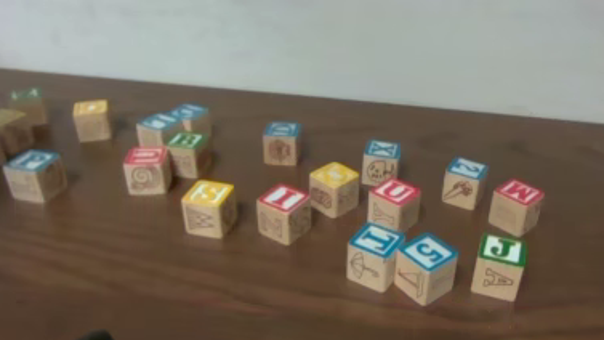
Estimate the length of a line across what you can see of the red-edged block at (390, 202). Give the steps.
Actual size ≈ 4.2 cm
Edge pixels: (369, 196), (419, 212)
Size in pixels = sqrt((419 - 369)^2 + (212 - 196)^2) = 52 px
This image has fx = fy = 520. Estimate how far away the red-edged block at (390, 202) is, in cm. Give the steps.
Distance = focal length * actual size / size in pixels = 520 * 4.2 / 52 = 42.0 cm
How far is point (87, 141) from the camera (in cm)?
50.7
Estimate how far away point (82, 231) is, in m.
0.390
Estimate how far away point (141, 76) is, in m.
0.649
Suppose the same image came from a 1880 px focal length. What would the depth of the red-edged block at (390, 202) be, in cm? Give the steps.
Distance = focal length * actual size / size in pixels = 1880 * 4.2 / 52 = 151.8 cm
